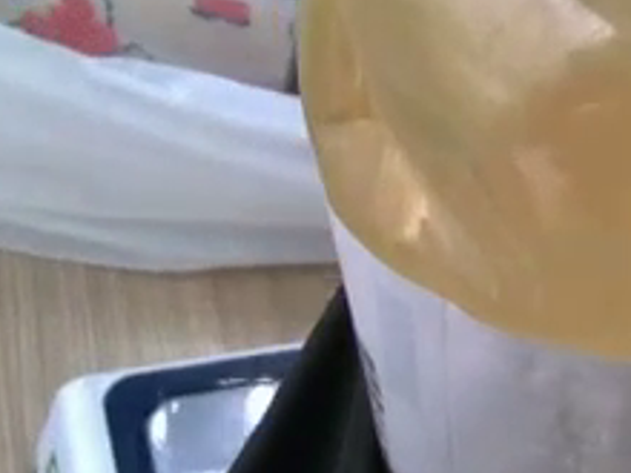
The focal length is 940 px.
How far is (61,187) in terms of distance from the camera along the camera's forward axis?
1.339 ft

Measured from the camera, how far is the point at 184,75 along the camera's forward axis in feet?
1.309

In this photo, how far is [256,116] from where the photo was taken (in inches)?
15.83

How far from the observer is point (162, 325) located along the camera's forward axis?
42.8 centimetres

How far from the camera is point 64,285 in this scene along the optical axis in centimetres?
42.7

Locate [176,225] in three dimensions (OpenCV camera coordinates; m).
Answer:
(-0.055, -0.004, 0.424)

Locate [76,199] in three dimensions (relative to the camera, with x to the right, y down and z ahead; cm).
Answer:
(-9.1, -1.4, 41.2)

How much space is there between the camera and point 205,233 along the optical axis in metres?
0.430

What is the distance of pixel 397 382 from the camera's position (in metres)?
0.080

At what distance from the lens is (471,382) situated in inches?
2.80

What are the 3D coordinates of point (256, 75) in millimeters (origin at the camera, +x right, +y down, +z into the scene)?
(-27, -85, 533)

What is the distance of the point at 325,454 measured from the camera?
0.093 metres
